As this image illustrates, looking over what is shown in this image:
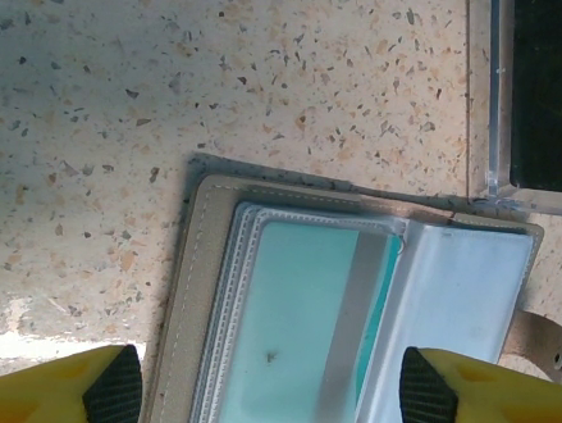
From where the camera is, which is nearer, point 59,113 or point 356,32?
point 59,113

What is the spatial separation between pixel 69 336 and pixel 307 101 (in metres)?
0.09

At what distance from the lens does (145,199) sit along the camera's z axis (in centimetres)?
13.3

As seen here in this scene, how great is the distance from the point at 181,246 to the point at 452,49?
11.5cm

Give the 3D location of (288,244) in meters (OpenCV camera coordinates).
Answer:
(0.002, 0.009, 0.144)

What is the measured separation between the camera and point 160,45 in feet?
0.41

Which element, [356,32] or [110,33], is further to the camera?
[356,32]

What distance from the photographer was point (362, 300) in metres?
0.16

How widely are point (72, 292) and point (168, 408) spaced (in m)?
0.04

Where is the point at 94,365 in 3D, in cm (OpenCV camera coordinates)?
(-3.0, 2.5, 7.9)

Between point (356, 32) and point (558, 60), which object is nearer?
point (356, 32)

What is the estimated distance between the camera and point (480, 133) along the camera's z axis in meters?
0.19

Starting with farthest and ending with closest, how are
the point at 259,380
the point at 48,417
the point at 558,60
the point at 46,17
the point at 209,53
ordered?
1. the point at 558,60
2. the point at 259,380
3. the point at 209,53
4. the point at 46,17
5. the point at 48,417

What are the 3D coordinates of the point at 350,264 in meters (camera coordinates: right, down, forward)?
(0.021, 0.016, 0.157)

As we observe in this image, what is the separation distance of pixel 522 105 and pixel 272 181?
10.7 centimetres

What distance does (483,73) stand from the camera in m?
0.18

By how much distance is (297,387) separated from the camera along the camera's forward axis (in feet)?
0.52

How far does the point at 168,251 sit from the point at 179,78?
0.156 ft

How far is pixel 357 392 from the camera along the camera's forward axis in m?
0.18

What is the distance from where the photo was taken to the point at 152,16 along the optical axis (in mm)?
121

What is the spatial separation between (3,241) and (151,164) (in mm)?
40

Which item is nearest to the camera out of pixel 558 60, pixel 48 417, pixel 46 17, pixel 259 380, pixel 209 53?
pixel 48 417

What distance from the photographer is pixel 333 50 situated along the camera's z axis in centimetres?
15.0
